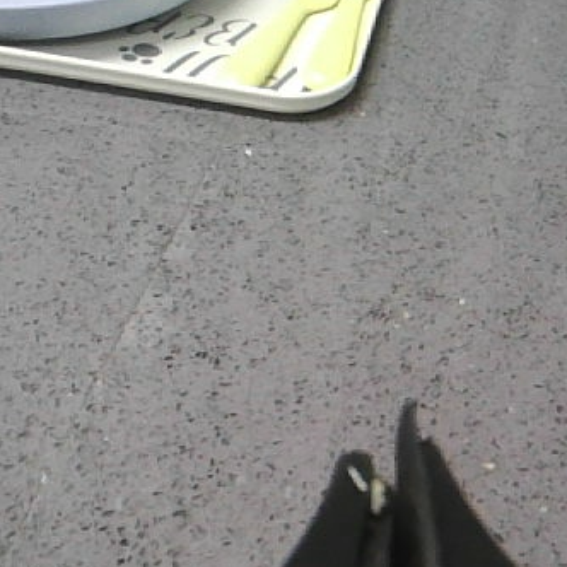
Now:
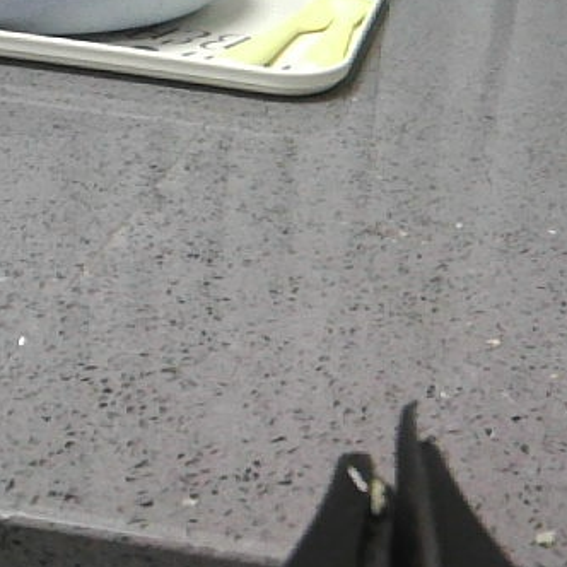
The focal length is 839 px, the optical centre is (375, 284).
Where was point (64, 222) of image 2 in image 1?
[75, 313]
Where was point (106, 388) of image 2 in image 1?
[123, 539]
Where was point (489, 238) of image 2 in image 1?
[491, 317]
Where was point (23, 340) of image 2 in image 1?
[44, 478]
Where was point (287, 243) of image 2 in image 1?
[293, 333]
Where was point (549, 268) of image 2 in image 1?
[548, 359]
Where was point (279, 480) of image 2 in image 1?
out of view
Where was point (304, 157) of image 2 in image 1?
[310, 206]
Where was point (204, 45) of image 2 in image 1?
[207, 39]
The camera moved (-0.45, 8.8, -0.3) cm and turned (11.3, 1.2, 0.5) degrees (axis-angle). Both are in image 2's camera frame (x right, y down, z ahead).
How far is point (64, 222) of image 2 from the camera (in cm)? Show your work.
Match in image 1: (75, 313)
Lens distortion: small
Corrected for the turn = (75, 313) rotated by (-11.3, -1.2, -0.5) degrees = (47, 486)
Disparity in y = 486 - 222 = 264 px
Pixels from centre = 486 - 284 = 202 px
Depth = (focal length × move down - pixels from centre × move ahead) / disparity = (839 × 8.8 - 202 × (-0.3)) / 264 = (7383.2 - (-60.6)) / 264 = 7443.8 / 264 = 28.2 cm
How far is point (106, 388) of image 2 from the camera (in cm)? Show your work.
Match in image 1: (123, 539)
Lens distortion: small
Corrected for the turn = (123, 539) rotated by (-11.3, -1.2, -0.5) degrees = (84, 739)
Disparity in y = 739 - 388 = 351 px
Pixels from centre = 739 - 284 = 455 px
Depth = (focal length × move down - pixels from centre × move ahead) / disparity = (839 × 8.8 - 455 × (-0.3)) / 351 = (7383.2 - (-136.5)) / 351 = 7519.7 / 351 = 21.4 cm
